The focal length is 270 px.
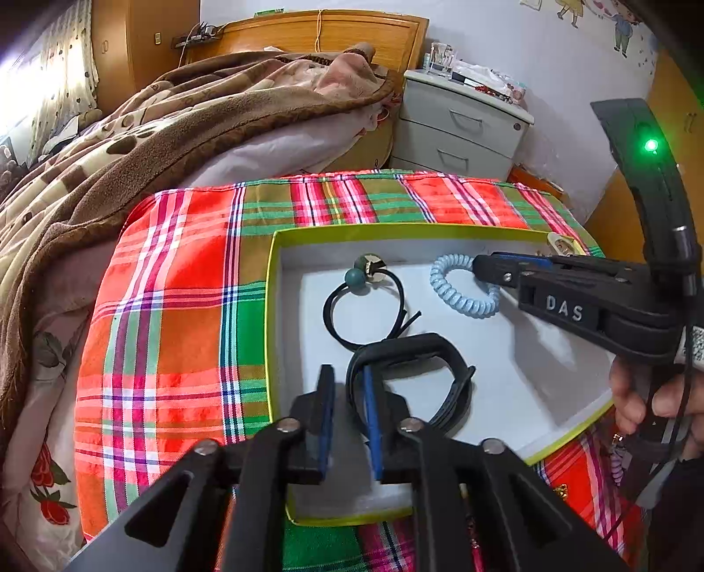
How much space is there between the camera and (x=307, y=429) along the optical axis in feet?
0.262

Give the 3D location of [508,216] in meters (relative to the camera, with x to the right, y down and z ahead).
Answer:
(0.173, -0.093, 0.245)

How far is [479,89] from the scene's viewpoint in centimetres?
56.6

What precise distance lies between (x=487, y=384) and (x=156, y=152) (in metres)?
0.452

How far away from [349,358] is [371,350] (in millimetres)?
22

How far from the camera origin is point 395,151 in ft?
2.535

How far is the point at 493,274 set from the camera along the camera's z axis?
0.155 metres

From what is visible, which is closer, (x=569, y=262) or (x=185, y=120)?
(x=569, y=262)

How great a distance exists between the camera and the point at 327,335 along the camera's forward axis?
150 mm

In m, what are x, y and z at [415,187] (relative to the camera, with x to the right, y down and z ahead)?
(0.069, -0.117, 0.252)

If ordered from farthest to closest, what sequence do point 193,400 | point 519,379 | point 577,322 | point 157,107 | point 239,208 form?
1. point 157,107
2. point 239,208
3. point 519,379
4. point 193,400
5. point 577,322

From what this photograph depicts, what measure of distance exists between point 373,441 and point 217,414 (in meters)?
0.086

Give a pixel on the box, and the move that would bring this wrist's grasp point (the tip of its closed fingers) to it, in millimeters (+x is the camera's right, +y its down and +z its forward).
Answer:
(275, 308), offset (-36, -32, 3)

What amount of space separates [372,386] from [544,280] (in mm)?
81

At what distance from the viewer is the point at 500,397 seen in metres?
0.135

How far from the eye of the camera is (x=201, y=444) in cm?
6.6

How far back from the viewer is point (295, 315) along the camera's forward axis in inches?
6.08

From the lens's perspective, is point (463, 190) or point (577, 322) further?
point (463, 190)
